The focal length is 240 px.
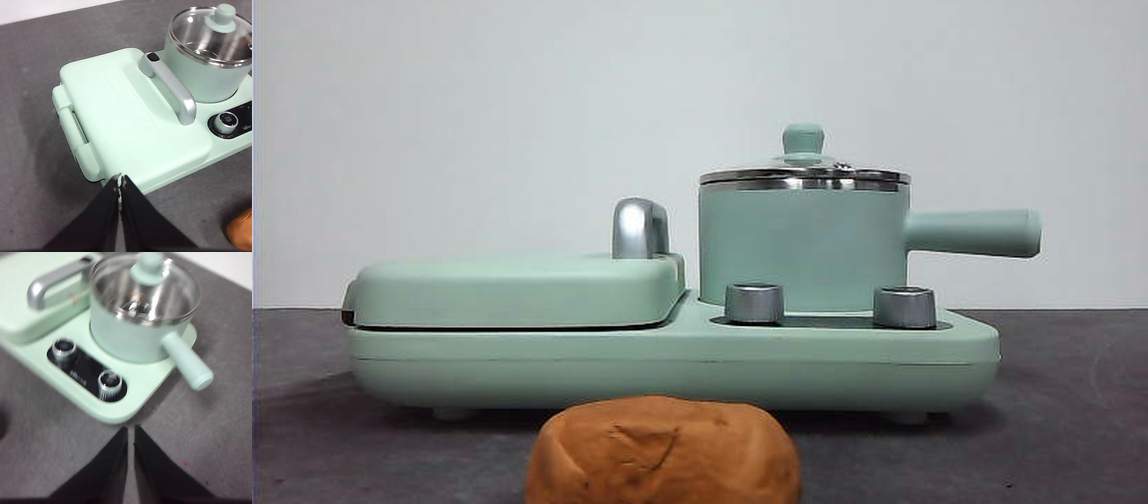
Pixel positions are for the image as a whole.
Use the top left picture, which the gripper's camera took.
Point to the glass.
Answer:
[216, 35]

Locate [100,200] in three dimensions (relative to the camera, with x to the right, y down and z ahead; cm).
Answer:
(-1.0, 2.9, 9.3)

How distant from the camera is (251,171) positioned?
0.418 meters

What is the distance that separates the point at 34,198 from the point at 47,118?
0.155 metres

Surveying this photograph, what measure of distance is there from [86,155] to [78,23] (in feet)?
1.495

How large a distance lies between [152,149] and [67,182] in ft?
0.510

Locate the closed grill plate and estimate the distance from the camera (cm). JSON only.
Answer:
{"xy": [132, 112], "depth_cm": 36.5}

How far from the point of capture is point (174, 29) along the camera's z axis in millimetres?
418

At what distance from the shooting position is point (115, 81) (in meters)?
0.403

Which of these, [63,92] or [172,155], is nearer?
[172,155]

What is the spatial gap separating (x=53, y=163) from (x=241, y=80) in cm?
34.9

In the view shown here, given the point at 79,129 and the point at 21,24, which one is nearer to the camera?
the point at 79,129

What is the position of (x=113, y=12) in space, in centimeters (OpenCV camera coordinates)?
(-3.7, -32.6, 68.9)

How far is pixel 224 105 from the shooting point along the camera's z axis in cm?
42.6

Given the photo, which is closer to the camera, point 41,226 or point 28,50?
point 41,226

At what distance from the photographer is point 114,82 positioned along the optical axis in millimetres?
401

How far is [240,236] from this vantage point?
12.90 inches

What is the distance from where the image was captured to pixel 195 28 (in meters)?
0.444

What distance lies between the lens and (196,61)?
36.9cm
